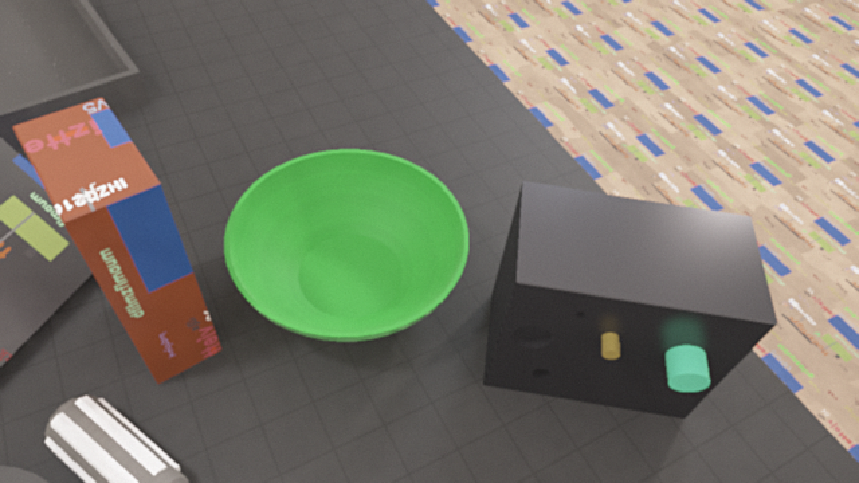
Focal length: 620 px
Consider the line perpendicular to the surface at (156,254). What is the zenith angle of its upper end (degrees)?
about 90°
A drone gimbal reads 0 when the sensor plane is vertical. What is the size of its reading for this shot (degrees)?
about 51°
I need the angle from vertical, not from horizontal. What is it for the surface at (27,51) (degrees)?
about 90°
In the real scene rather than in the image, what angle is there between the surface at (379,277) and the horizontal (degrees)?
about 0°
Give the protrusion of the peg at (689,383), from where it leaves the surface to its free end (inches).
about 0.5 in
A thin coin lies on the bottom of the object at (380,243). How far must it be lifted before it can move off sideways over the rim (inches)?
about 1.5 in
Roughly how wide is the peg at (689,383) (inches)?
about 0.6 in
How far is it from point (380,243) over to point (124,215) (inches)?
about 6.4 in
